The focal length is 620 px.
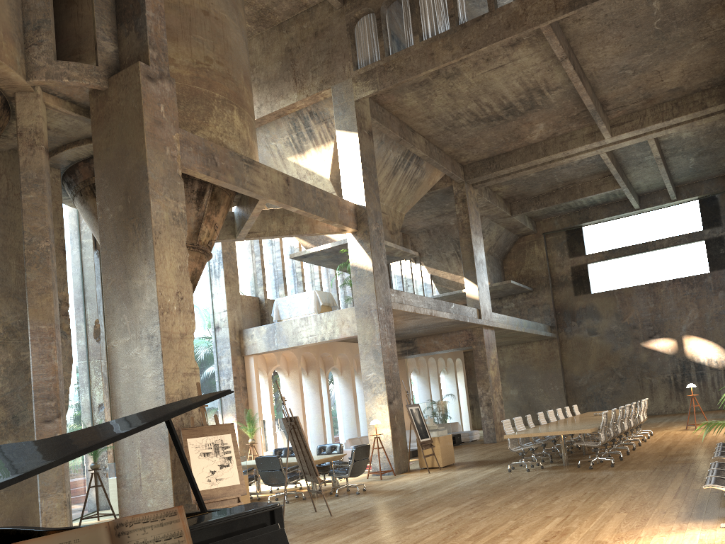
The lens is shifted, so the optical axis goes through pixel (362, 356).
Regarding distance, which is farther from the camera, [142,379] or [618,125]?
[618,125]

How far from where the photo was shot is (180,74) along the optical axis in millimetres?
10653

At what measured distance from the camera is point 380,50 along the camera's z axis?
14.4 metres

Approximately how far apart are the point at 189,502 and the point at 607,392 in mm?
23417

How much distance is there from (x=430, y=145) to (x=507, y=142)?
2621 millimetres

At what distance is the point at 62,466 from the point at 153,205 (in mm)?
3621

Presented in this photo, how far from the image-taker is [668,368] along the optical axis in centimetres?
2624

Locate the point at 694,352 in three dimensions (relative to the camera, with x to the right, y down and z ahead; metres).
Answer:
(13.73, -0.16, 25.76)

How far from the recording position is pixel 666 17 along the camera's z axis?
1366 cm

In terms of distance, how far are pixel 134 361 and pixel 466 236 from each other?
14839 millimetres

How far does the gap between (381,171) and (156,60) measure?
10.5m

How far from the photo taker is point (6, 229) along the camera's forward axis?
33.2 feet

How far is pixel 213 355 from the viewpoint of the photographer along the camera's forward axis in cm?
5680

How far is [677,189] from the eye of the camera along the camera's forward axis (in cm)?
2589

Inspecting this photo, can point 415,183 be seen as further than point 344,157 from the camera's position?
Yes

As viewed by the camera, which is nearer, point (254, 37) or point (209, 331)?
point (254, 37)

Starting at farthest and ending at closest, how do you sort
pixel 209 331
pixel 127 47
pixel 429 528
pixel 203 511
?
pixel 209 331, pixel 127 47, pixel 429 528, pixel 203 511

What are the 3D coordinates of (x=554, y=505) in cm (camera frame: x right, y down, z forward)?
(255, 198, 826)

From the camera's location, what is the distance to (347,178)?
14775 millimetres

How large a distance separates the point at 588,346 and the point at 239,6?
832 inches

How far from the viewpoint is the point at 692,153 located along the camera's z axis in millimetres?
22215

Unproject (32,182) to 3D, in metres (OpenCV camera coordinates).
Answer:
(-4.48, -2.36, 8.44)

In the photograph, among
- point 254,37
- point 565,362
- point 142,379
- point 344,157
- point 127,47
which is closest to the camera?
point 142,379
